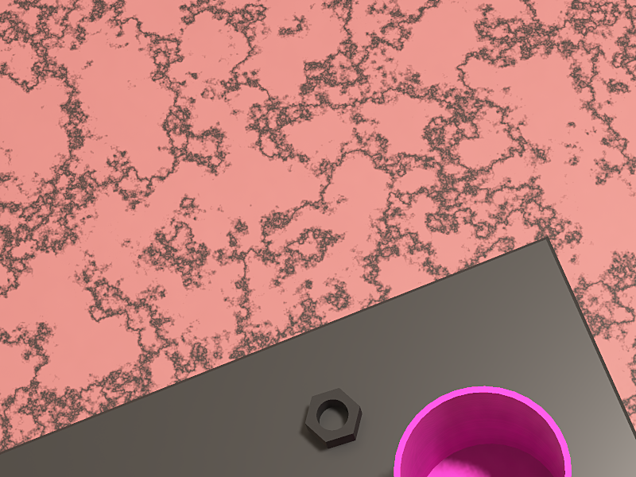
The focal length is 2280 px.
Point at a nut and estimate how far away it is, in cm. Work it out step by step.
Position in the image: (327, 403)
Opposite edges: (306, 426), (360, 410)
Size in pixels = √((360 − 306)² + (426 − 410)²) = 56 px
True size ≈ 2.9 cm
Depth = focal length × true size ÷ size in pixels = 2280 × 2.9 ÷ 56 = 118.1 cm
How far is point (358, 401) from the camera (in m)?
1.188
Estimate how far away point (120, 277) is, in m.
2.192
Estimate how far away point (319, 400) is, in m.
1.176
